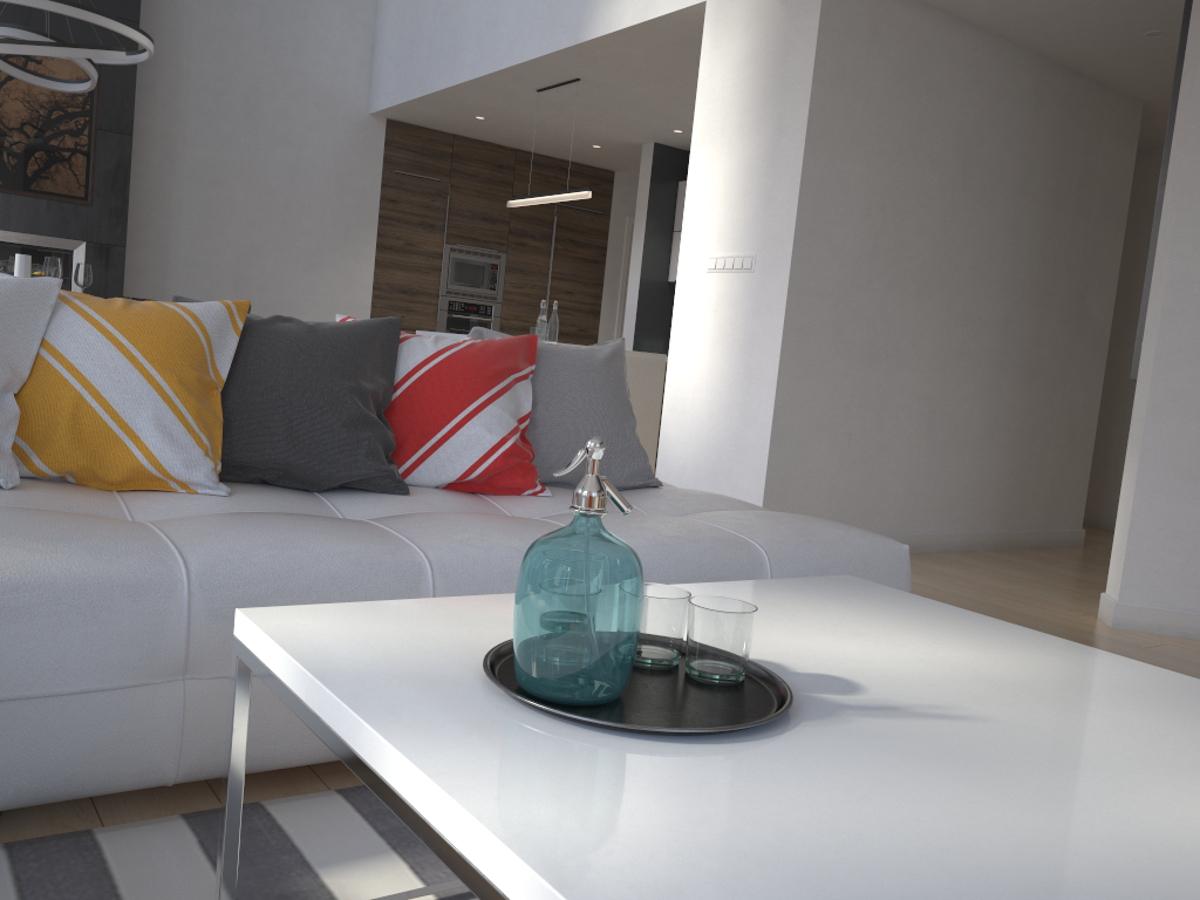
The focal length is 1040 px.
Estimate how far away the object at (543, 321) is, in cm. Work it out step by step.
Endpoints: (546, 300), (541, 340)
True size: about 25.3 cm
Apparent size = sqrt((546 - 541)^2 + (340 - 300)^2) = 40 px
Distance = focal length * true size / apparent size = 1040 * 25.3 / 40 = 657.8 cm
